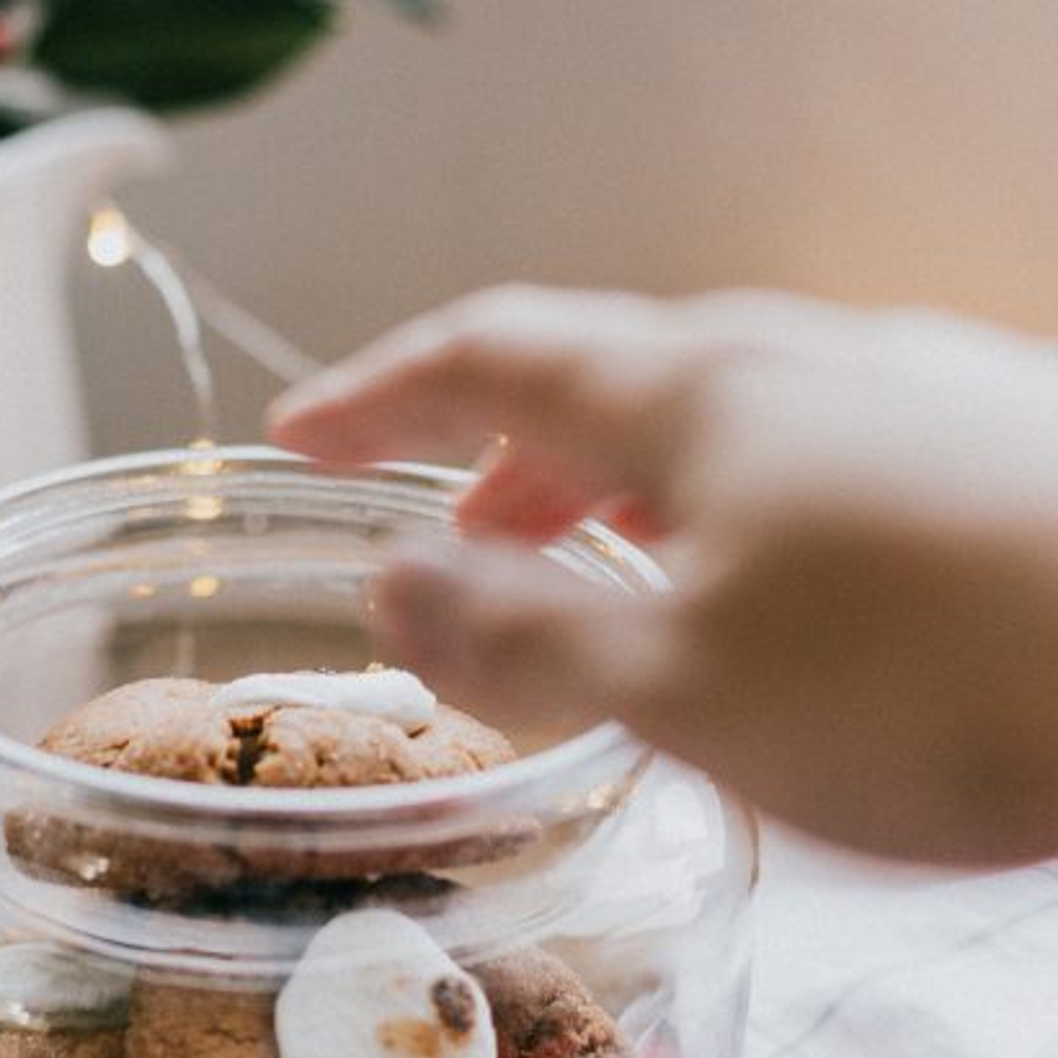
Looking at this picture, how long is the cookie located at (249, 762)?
about 3.1in
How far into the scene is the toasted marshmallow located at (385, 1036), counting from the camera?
about 17.3in
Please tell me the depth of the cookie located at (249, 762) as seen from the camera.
about 18.4in
